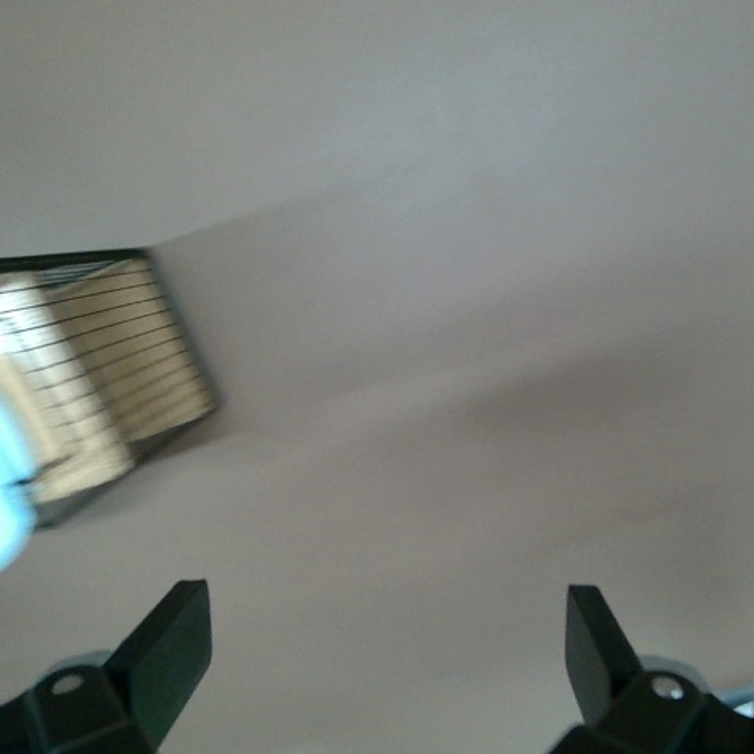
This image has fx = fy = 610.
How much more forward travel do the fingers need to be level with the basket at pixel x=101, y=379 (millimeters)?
I'd say 274 millimeters.

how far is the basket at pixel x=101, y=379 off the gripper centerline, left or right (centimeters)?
Looks like 22.4 centimeters left.

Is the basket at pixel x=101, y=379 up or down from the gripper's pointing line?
You'd move up.

